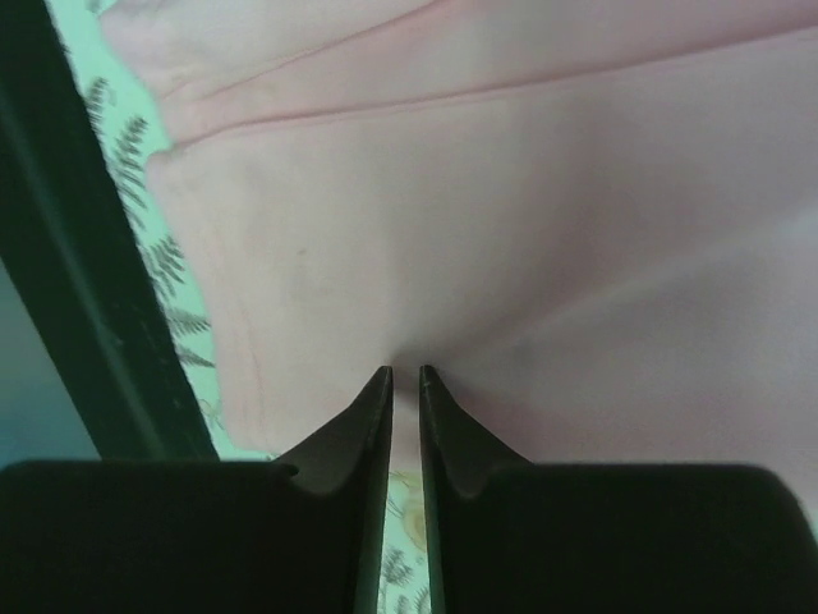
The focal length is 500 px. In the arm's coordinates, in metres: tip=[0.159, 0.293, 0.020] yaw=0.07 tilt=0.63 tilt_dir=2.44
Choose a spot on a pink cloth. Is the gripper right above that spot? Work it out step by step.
Pink cloth: at (550, 201)
Where the gripper would land: (416, 365)
Offset right in the image ≈ 0.035 m
Offset up in the image ≈ 0.055 m
Image right, in the arm's axes = (cos(yaw), sin(yaw)) = (cos(0.07), sin(0.07)) = (0.998, 0.070)
Image up, in the arm's axes = (-sin(yaw), cos(yaw)) = (-0.070, 0.998)
Move = offset right × image right + offset up × image up = 0.035 × (0.998, 0.070) + 0.055 × (-0.070, 0.998) = (0.031, 0.057) m
New position = tip + move = (0.159, 0.293) + (0.031, 0.057) = (0.190, 0.350) m
Distance to move = √(0.031² + 0.057²) = 0.065 m
Lined up (within 0.02 m)? 0.065 ≥ 0.02, so no
